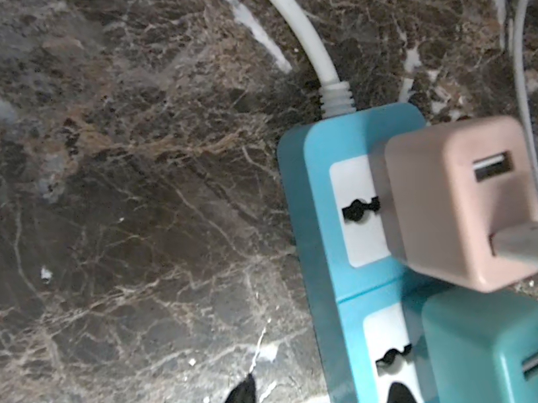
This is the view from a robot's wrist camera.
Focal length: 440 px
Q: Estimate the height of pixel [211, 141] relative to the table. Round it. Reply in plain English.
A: Its height is 0 inches.
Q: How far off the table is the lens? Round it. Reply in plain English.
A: The camera is at 7 inches.
